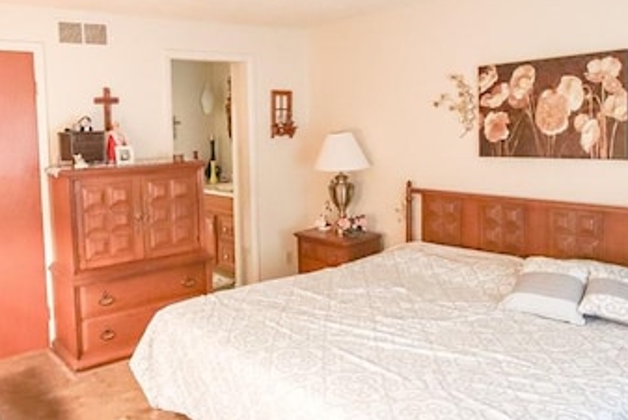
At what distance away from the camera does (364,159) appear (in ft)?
14.6

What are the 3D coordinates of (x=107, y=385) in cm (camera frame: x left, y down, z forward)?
(124, 103, 338)

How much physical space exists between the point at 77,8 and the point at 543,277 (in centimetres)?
330

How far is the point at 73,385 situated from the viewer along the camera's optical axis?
3.38m

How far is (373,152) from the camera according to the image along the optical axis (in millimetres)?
4586

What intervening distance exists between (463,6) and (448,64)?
1.29 feet

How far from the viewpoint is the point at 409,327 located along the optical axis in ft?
8.88

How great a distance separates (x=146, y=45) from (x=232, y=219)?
1.85m

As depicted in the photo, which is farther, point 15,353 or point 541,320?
point 15,353

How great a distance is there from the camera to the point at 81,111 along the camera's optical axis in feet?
12.6

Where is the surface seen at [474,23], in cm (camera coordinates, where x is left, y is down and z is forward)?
(-106, -125, 382)

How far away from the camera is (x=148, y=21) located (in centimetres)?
407

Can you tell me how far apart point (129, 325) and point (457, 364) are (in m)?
2.30

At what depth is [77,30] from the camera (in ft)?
12.3

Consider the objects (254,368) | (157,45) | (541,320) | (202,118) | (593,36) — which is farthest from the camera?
(202,118)

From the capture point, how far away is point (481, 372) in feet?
7.37

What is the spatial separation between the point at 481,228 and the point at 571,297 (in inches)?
44.3

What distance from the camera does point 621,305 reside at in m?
2.70

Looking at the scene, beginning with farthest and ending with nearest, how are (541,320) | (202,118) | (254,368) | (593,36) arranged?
(202,118)
(593,36)
(541,320)
(254,368)

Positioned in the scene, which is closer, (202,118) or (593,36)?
(593,36)

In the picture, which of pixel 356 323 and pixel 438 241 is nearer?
pixel 356 323

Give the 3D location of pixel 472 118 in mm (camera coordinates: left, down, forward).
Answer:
(-1054, -628, 3916)

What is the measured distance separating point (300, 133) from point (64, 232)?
2307mm
